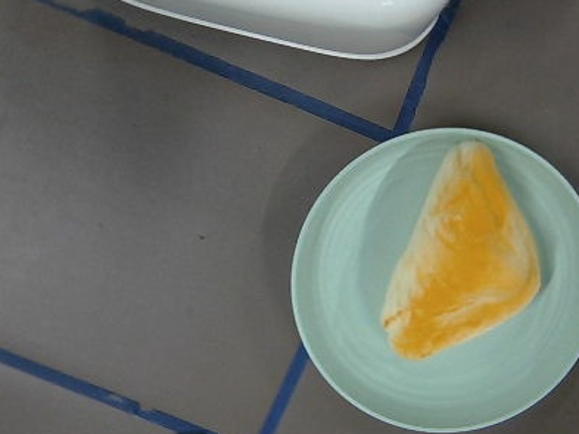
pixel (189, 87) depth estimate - 449 mm.
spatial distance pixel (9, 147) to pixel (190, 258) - 137 mm.
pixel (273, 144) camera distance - 450 mm.
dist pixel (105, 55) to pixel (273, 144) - 122 mm.
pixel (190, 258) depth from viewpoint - 468 mm.
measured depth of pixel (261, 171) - 454 mm.
